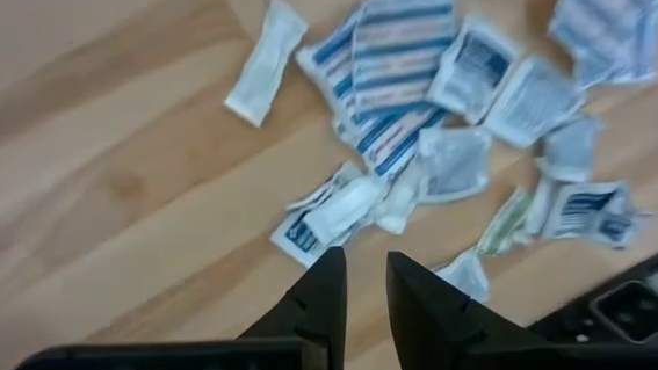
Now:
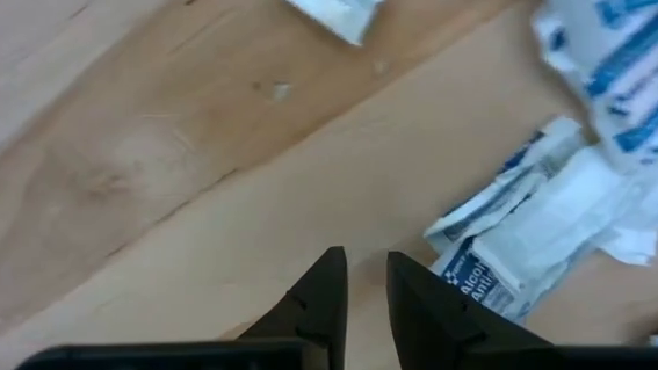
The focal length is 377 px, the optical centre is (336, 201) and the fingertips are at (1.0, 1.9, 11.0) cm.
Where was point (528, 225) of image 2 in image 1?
[331, 210]
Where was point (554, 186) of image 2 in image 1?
[344, 192]
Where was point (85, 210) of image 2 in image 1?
[113, 203]
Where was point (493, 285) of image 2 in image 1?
[314, 241]
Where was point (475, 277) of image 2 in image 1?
[305, 236]
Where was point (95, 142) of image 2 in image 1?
[131, 164]
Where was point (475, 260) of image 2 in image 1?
[305, 226]
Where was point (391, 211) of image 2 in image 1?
[271, 199]
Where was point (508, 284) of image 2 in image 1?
[323, 241]
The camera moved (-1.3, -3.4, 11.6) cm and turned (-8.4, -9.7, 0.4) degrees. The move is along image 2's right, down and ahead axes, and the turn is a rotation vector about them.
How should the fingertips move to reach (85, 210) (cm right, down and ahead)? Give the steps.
Same point in image 1: (113, 203)
Lens distortion: small
Without the rotation = (113, 203) rotated by (8.4, 9.7, -0.4) degrees = (190, 151)
Shift in x = 190 − 85 = 105 px
Pixels from centre = 190 − 336 = -146 px
Depth = (focal length × move right − pixels from centre × move ahead) / shift = (377 × (-1.3) − (-146) × 11.6) / 105 = (-490.1 − (-1693.6)) / 105 = 1203.5 / 105 = 11.5 cm
Right of the camera = (x − centre x) × depth / focal length = (85 − 336) × 11.5 / 377 = -7.7 cm
Down from the camera = (y − centre y) × depth / focal length = (210 − 201) × 11.5 / 377 = 0.3 cm
Offset = (right, down, depth) − fingertips = (-7.7, 0.3, 11.5) − (1.0, 1.9, 11.0) = (-8.7, -1.6, 0.5) cm
If I closed now, would that point be between the fingertips? no
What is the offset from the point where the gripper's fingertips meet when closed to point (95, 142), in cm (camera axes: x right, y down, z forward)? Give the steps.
Same point in image 1: (131, 164)
Lens distortion: small
Without the rotation = (131, 164) rotated by (8.4, 9.7, -0.4) degrees = (203, 113)
Shift in x = 203 − 95 = 108 px
Pixels from centre = 203 − 336 = -133 px
Depth = (focal length × move right − pixels from centre × move ahead) / shift = (377 × (-1.3) − (-133) × 11.6) / 108 = (-490.1 − (-1542.8)) / 108 = 1052.7 / 108 = 9.7 cm
Right of the camera = (x − centre x) × depth / focal length = (95 − 336) × 9.7 / 377 = -6.2 cm
Down from the camera = (y − centre y) × depth / focal length = (142 − 201) × 9.7 / 377 = -1.5 cm
Offset = (right, down, depth) − fingertips = (-6.2, -1.5, 9.7) − (1.0, 1.9, 11.0) = (-7.2, -3.4, -1.3) cm
If I closed now, would that point be between the fingertips? no
